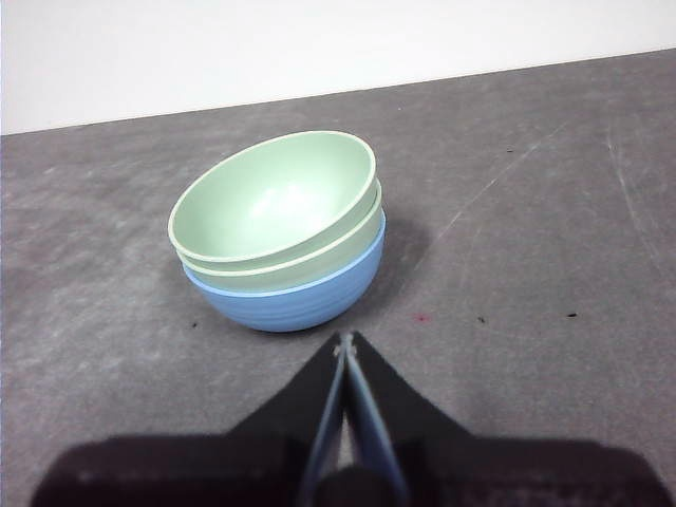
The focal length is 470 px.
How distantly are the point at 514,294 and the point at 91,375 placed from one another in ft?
0.929

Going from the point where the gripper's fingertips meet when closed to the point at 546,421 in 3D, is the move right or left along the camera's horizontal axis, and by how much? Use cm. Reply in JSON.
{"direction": "right", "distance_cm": 9.9}

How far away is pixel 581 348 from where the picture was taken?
0.270 meters

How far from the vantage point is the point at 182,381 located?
0.974 ft

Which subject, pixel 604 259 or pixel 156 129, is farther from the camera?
pixel 156 129

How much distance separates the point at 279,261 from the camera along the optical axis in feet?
0.830

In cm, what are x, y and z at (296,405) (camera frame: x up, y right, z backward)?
(-2.9, -0.9, -8.9)

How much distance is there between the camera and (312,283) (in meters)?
0.266

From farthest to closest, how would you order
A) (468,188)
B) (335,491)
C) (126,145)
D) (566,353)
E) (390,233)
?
1. (126,145)
2. (468,188)
3. (390,233)
4. (566,353)
5. (335,491)

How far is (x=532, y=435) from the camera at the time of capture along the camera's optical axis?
23.3cm

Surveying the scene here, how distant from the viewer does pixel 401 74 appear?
2.342 feet

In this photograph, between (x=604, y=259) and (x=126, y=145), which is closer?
(x=604, y=259)

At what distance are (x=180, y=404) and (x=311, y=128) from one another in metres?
0.437

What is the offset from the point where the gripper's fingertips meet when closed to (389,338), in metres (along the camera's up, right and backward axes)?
(-0.029, 0.027, -0.166)

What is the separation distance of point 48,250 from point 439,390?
404mm

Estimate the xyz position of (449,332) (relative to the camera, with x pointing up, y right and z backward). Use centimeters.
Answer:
(-5.0, 6.4, -29.6)

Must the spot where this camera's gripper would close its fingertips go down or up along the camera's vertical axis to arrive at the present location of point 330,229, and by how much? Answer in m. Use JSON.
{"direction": "up", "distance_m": 0.038}

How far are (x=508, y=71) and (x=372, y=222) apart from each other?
0.532 metres

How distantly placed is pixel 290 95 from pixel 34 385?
1.841 feet

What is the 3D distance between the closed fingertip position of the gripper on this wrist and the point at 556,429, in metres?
0.155

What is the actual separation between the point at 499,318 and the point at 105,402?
248mm

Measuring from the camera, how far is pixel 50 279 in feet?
1.381

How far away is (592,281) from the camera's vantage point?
0.312m

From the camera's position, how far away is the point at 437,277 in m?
0.341

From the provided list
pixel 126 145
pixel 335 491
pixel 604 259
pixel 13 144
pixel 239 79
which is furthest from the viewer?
pixel 13 144

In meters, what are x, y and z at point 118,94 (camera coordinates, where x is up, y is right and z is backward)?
(0.256, -0.369, -0.777)

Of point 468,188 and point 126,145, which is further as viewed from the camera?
point 126,145
